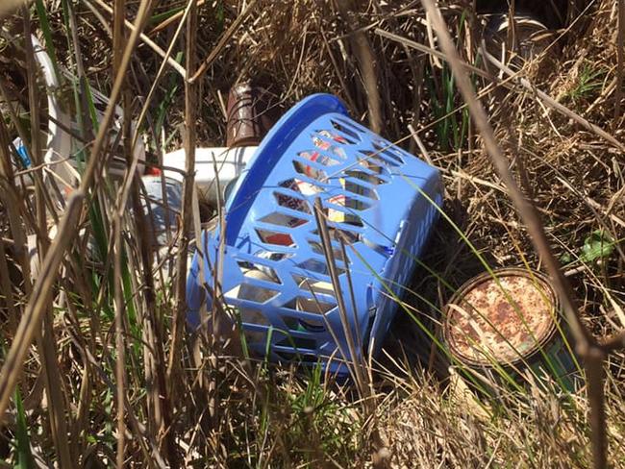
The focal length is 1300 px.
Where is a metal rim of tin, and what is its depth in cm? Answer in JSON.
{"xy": [488, 278], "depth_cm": 182.0}
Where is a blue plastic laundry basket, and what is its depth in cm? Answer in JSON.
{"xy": [293, 238], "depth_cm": 173.6}
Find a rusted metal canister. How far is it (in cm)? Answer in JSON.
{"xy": [509, 331], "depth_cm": 174.4}
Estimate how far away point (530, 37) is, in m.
2.12
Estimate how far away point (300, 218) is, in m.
1.76
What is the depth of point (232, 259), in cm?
173.1
